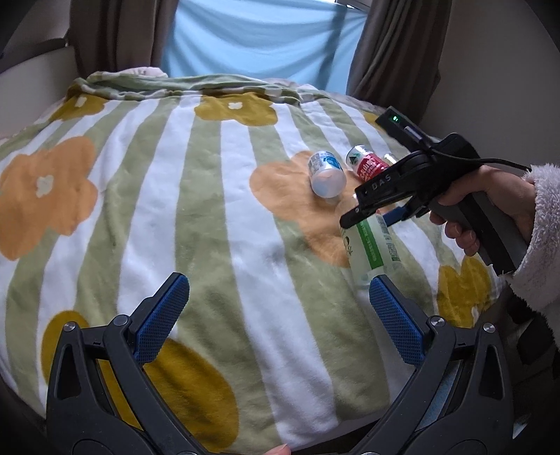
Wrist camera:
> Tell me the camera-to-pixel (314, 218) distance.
About 32.7 cm.
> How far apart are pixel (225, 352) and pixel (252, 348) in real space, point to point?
About 2.6 cm.
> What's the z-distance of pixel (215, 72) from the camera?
About 92.4 cm.
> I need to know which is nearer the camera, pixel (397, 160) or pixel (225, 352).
Pixel (225, 352).
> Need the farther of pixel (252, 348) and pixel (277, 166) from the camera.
Pixel (277, 166).
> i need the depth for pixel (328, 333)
About 20.1 cm.
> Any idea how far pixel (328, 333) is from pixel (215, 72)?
About 120.6 cm.
